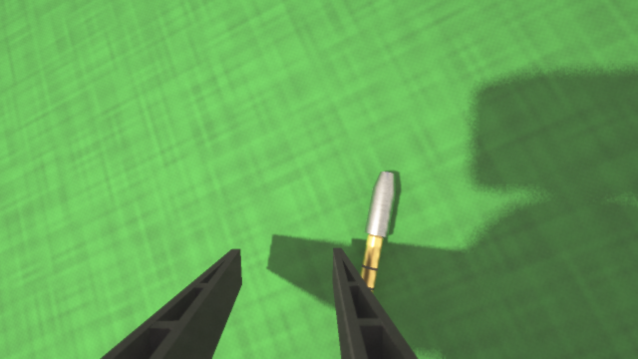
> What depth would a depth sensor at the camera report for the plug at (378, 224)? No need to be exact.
0.12 m
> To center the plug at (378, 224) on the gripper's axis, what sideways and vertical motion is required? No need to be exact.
0.04 m to the right; 0.01 m up
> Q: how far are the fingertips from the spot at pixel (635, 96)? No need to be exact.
0.15 m
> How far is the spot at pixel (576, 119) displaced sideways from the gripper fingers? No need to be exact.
0.11 m to the right
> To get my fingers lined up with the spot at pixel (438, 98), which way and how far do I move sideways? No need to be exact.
0.06 m to the right
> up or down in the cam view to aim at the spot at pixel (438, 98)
up
